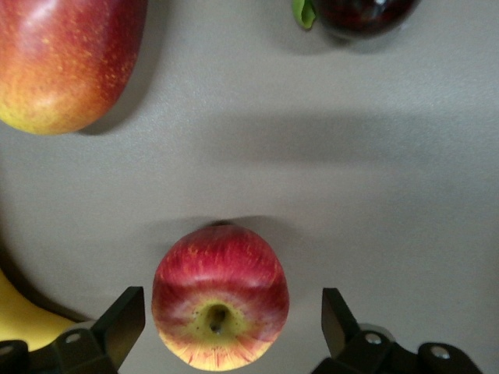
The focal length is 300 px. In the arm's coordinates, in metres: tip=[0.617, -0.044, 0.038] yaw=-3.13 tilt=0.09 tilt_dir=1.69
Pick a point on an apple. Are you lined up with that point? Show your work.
Apple: pixel (221, 296)
Going straight down, the gripper lands at: (233, 304)
Offset right in the image: about -0.005 m
Offset up in the image: about 0.016 m
Image right, in the arm's axes = (cos(yaw), sin(yaw)) = (cos(-3.13), sin(-3.13)) = (-1.000, -0.012)
Image up, in the arm's axes = (-sin(yaw), cos(yaw)) = (0.012, -1.000)
Move = offset right * image right + offset up * image up = -0.005 * (-1.000, -0.012) + 0.016 * (0.012, -1.000) = (0.005, -0.016) m
New position = tip + move = (0.617, -0.044) + (0.005, -0.016) = (0.622, -0.060) m
Distance to move = sqrt(0.005^2 + (-0.016)^2) = 0.017 m
Lined up (within 0.02 m)? 0.017 < 0.02, so yes
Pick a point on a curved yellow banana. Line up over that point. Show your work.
Curved yellow banana: pixel (26, 322)
Going straight down, the gripper lands at: (233, 304)
Offset right in the image: about -0.134 m
Offset up in the image: about -0.023 m
Image right, in the arm's axes = (cos(yaw), sin(yaw)) = (cos(-3.13), sin(-3.13)) = (-1.000, -0.012)
Image up, in the arm's axes = (-sin(yaw), cos(yaw)) = (0.012, -1.000)
Move = offset right * image right + offset up * image up = -0.134 * (-1.000, -0.012) + (-0.023) * (0.012, -1.000) = (0.134, 0.025) m
New position = tip + move = (0.617, -0.044) + (0.134, 0.025) = (0.751, -0.019) m
Distance to move = sqrt(0.134^2 + 0.025^2) = 0.136 m
Already lined up (within 0.02 m)? 0.136 >= 0.02, so no
